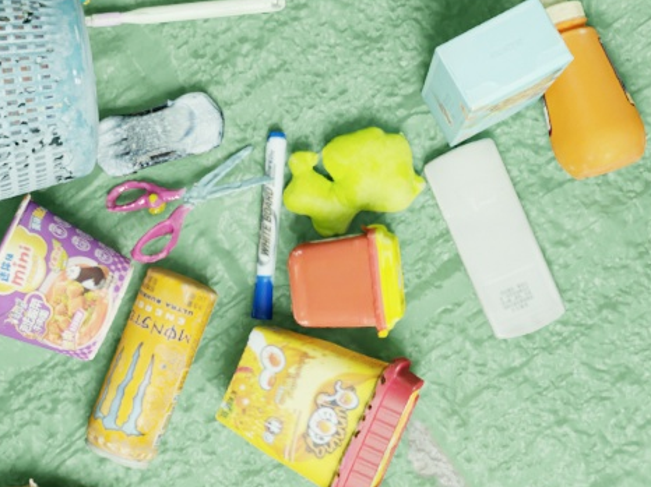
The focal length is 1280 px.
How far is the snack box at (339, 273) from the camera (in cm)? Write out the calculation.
Opposite edges: (289, 280), (403, 280)
Real size across the line of sight ≈ 8.5 cm
Apparent size = 403 − 289 = 114 px
Depth = focal length × real size / apparent size = 1280 × 8.5 / 114 = 95.4 cm
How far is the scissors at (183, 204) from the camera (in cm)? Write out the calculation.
Opposite edges: (134, 245), (272, 179)
Real size across the line of sight ≈ 11.7 cm
Apparent size = √((272 − 134)² + (245 − 179)²) = 153 px
Depth = focal length × real size / apparent size = 1280 × 11.7 / 153 = 97.9 cm
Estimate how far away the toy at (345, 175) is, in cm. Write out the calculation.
Opposite edges: (283, 204), (412, 152)
Real size across the line of sight ≈ 10.6 cm
Apparent size = √((412 − 283)² + (204 − 152)²) = 139 px
Depth = focal length × real size / apparent size = 1280 × 10.6 / 139 = 97.6 cm
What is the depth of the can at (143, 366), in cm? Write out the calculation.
Opposite edges: (185, 276), (113, 459)
Real size across the line of sight ≈ 15.1 cm
Apparent size = √((185 − 113)² + (459 − 276)²) = 197 px
Depth = focal length × real size / apparent size = 1280 × 15.1 / 197 = 98.1 cm
